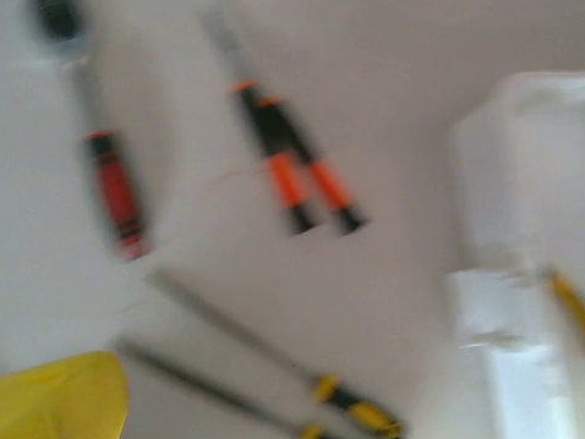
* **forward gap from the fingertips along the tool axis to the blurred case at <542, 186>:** 25 cm
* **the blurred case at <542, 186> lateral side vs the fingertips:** right
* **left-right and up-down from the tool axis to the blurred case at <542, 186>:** right by 13 cm and down by 7 cm
